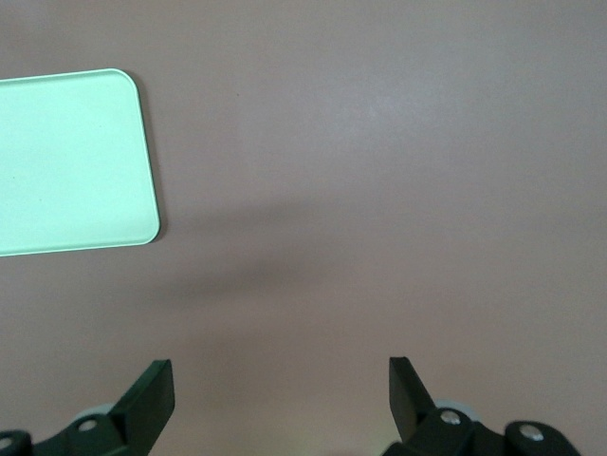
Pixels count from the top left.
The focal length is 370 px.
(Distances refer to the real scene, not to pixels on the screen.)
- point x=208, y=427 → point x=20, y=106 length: 61.1 cm
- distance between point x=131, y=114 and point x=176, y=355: 40.1 cm
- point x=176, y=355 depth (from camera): 63.0 cm
